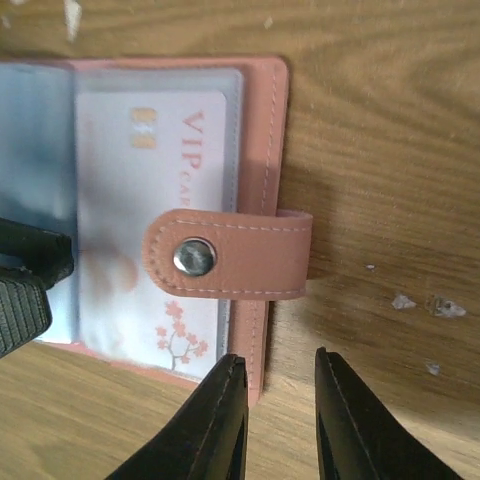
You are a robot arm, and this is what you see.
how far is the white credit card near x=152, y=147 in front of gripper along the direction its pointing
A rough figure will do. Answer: 5 centimetres.
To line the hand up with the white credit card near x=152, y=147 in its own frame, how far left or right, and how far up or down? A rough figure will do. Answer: Left by 4 centimetres, then up by 5 centimetres.
